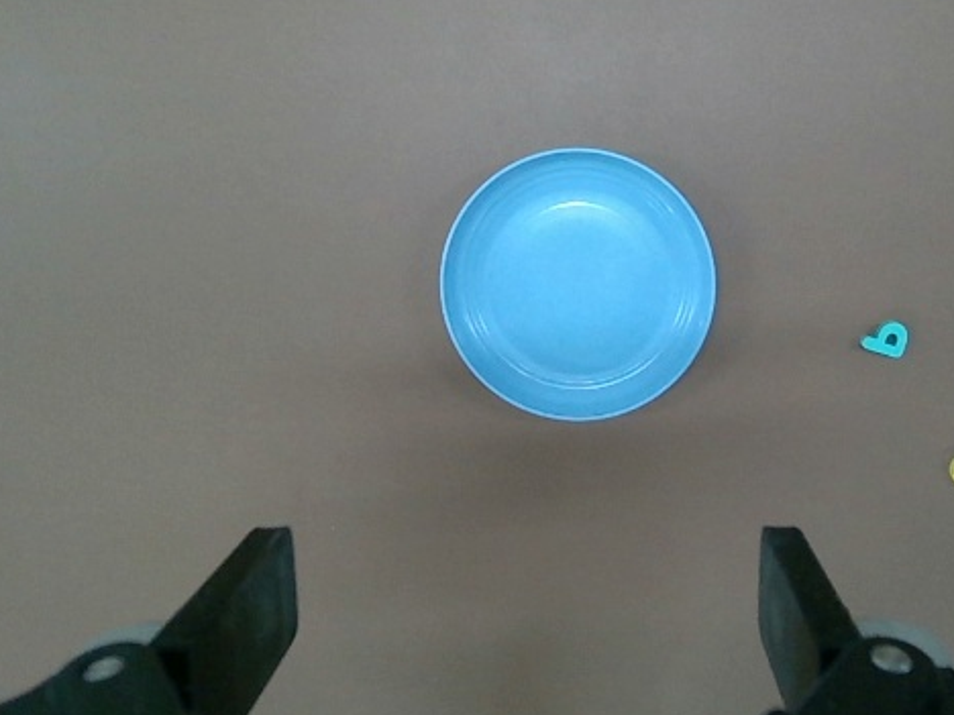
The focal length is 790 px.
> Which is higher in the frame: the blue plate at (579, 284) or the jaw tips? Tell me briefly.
In the frame, the blue plate at (579, 284) appears higher than the jaw tips.
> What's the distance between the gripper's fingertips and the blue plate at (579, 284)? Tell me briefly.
Distance is 42.4 centimetres.
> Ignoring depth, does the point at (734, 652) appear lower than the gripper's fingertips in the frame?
Yes.
